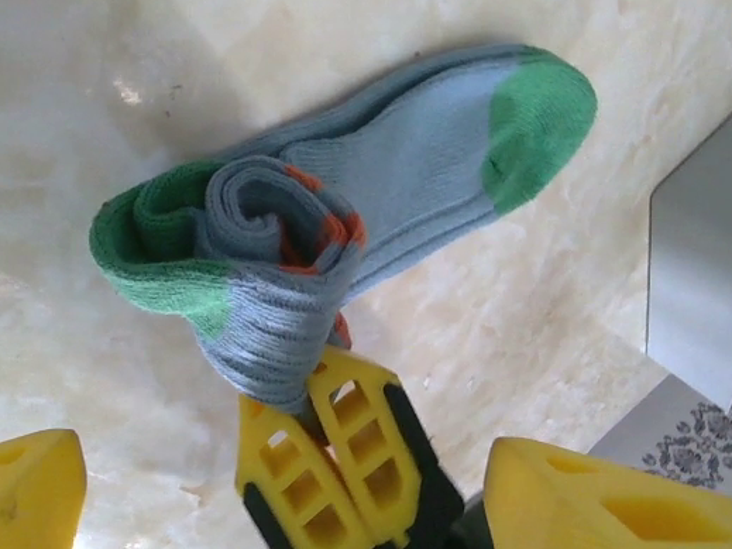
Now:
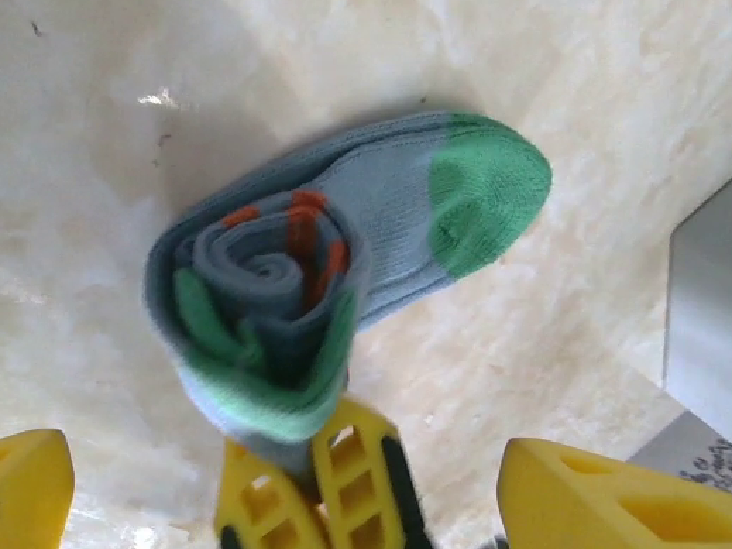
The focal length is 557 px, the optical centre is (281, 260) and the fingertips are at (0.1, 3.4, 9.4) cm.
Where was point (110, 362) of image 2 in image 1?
[125, 317]
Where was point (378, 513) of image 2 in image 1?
[391, 456]
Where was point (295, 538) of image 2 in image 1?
[317, 487]
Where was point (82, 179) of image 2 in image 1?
[98, 129]
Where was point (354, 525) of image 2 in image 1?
[368, 471]
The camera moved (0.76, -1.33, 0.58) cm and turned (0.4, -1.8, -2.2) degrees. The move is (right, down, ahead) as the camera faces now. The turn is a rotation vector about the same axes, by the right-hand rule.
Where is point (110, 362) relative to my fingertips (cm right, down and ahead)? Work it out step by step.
In image 1: (125, 317)
Lens distortion: small
Without the rotation = (125, 317) rotated by (-0.4, 1.8, 2.2) degrees = (141, 315)
Shift in y = 315 - 362 = -47 px
Pixels from centre = 315 - 260 = 55 px
Depth = (focal length * move down - pixels from centre * move ahead) / shift = (557 * (-1.33) - 55 * 0.58) / (-47) = (-740.81 - 31.9) / (-47) = -772.71 / (-47) = 16.4 cm
Right of the camera = (x - centre x) * depth / focal length = (110 - 281) * 16.4 / 557 = -5.0 cm
Down from the camera = (y - centre y) * depth / focal length = (362 - 260) * 16.4 / 557 = 3.0 cm
From the fingertips = (right, down, depth) - fingertips = (-5.0, 3.0, 16.4) - (0.1, 3.4, 9.4) = (-5.1, -0.4, 7.0) cm
If I closed now, would that point be between the fingertips? no
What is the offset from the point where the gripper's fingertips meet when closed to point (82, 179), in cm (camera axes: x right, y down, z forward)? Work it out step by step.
In image 1: (98, 129)
Lens distortion: small
Without the rotation = (98, 129) rotated by (-0.4, 1.8, 2.2) degrees = (122, 128)
Shift in y = 128 - 179 = -51 px
Pixels from centre = 128 - 260 = -132 px
Depth = (focal length * move down - pixels from centre * move ahead) / shift = (557 * (-1.33) - (-132) * 0.58) / (-51) = (-740.81 - (-76.56)) / (-51) = -664.25 / (-51) = 13.0 cm
Right of the camera = (x - centre x) * depth / focal length = (82 - 281) * 13.0 / 557 = -4.6 cm
Down from the camera = (y - centre y) * depth / focal length = (179 - 260) * 13.0 / 557 = -1.9 cm
From the fingertips = (right, down, depth) - fingertips = (-4.6, -1.9, 13.0) - (0.1, 3.4, 9.4) = (-4.7, -5.3, 3.6) cm
If I closed now, would that point be between the fingertips? no
